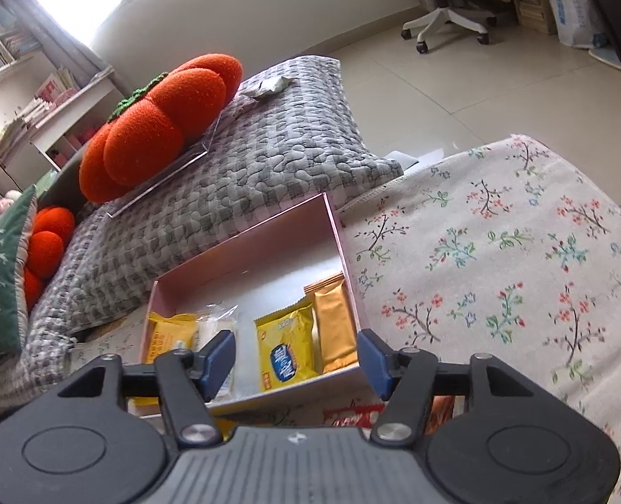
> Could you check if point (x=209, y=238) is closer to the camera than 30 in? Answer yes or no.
Yes
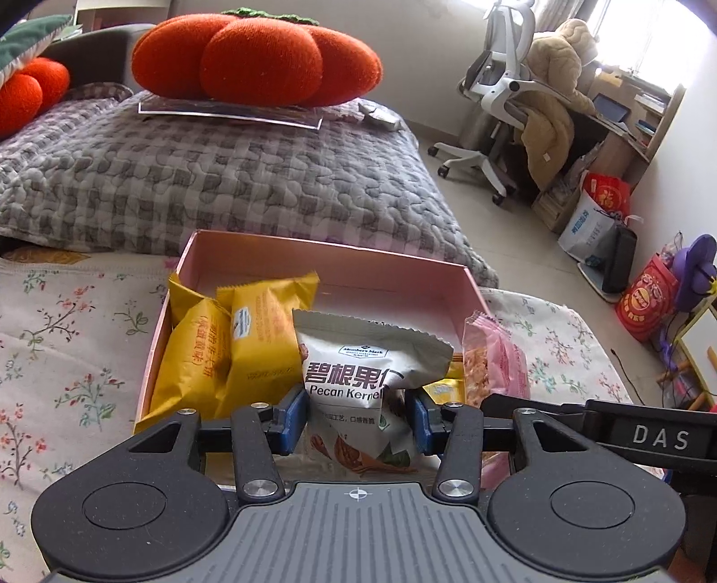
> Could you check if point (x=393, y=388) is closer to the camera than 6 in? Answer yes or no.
Yes
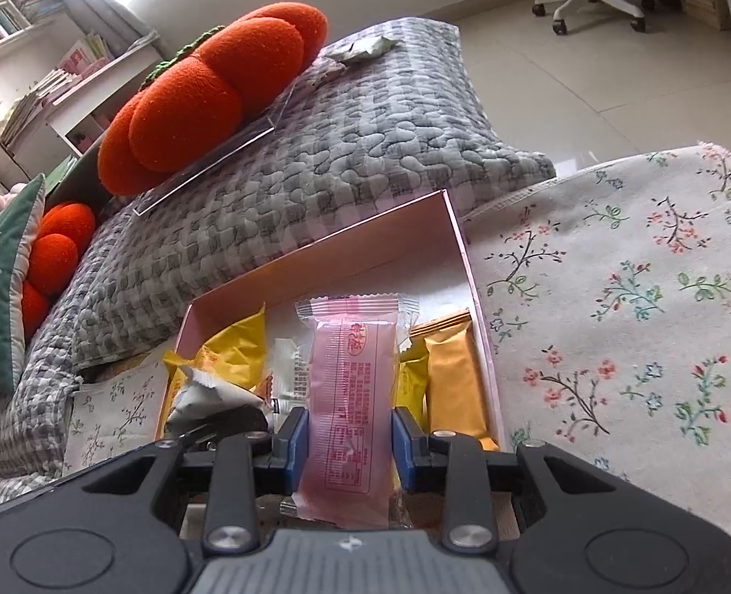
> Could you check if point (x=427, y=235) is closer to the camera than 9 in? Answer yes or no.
No
